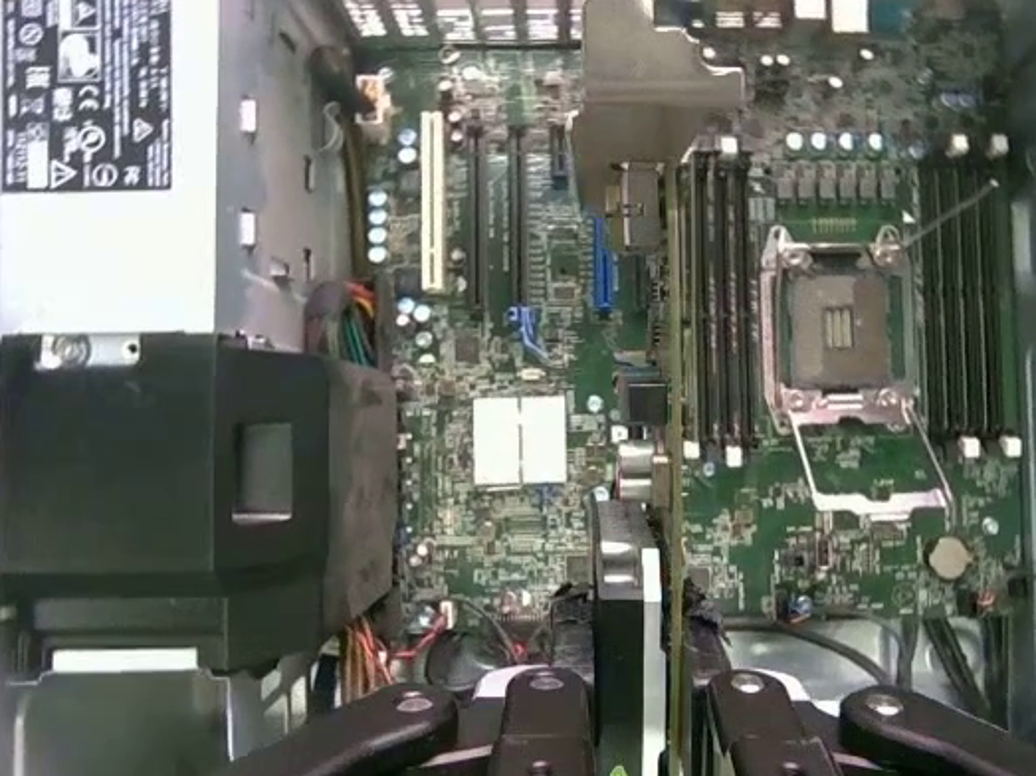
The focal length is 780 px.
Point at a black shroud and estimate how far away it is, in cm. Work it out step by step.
Position in the image: (183, 497)
Edge pixels: (190, 645), (201, 334)
Size in the image = √((201 − 190)² + (645 − 334)²) = 311 px
Real size ≈ 9.4 cm
Distance from the camera = focal length × real size / size in the image = 780 × 9.4 / 311 = 23.6 cm
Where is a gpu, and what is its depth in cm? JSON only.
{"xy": [630, 676], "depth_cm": 12.9}
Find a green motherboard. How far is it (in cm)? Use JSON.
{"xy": [539, 297], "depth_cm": 38.2}
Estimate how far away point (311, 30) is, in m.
0.326
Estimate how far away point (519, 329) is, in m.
0.379
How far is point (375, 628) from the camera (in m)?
0.333
